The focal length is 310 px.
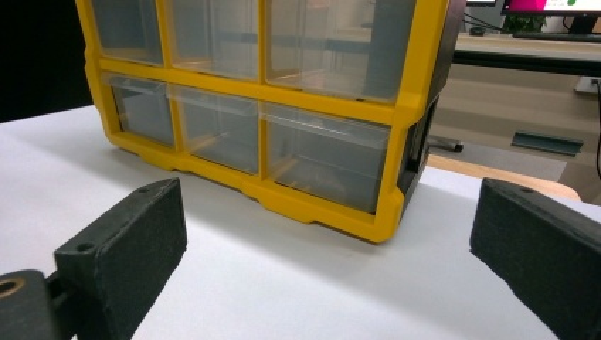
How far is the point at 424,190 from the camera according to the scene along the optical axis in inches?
13.68

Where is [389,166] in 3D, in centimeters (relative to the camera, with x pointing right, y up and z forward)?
(6.6, 0.2, 23.0)

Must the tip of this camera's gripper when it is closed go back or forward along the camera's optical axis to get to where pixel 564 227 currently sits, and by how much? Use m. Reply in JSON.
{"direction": "back", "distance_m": 0.044}

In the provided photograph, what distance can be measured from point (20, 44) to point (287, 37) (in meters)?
0.89

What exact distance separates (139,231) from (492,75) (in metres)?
1.39

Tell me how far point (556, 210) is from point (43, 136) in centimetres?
58.5

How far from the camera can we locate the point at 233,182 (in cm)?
32.2

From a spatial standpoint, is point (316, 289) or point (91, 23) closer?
point (316, 289)

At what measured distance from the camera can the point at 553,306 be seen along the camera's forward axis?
0.07 metres

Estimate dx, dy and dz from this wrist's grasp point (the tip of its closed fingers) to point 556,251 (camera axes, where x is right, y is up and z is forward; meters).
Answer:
(0.050, -0.012, -0.042)

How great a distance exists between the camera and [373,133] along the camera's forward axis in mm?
226

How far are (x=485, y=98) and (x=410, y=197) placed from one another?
1.13 m

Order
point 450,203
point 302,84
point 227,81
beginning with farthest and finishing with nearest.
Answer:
point 450,203
point 227,81
point 302,84

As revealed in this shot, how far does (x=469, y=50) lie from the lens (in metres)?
0.96

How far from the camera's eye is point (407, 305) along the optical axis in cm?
21.0

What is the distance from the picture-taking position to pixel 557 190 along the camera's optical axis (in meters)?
0.41

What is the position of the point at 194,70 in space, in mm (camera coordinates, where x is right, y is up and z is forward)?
(-105, 99, 307)

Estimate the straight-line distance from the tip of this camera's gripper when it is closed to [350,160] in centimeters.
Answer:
14.8

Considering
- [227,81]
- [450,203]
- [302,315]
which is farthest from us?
[450,203]

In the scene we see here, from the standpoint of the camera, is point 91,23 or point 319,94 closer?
point 319,94

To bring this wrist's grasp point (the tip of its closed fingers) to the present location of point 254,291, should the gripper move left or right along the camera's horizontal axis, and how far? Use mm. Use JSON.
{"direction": "left", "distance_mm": 41}

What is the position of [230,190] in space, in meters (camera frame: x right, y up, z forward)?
(-0.076, -0.023, 0.336)

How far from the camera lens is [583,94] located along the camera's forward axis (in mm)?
1047

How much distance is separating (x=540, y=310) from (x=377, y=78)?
176 millimetres

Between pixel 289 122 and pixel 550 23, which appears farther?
pixel 550 23

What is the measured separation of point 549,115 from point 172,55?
51.90 inches

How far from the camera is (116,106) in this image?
40.3 centimetres
